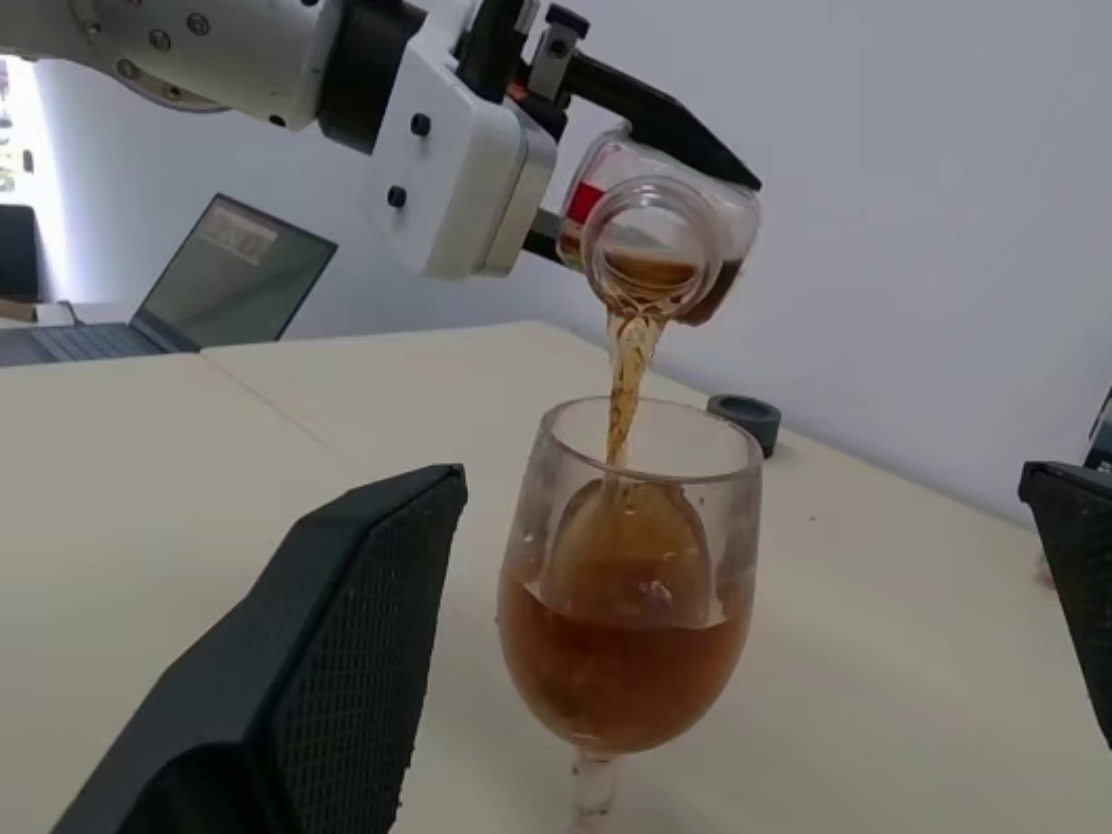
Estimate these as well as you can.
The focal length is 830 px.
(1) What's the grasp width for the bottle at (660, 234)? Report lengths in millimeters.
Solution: 56
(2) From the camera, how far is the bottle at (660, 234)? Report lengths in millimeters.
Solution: 230
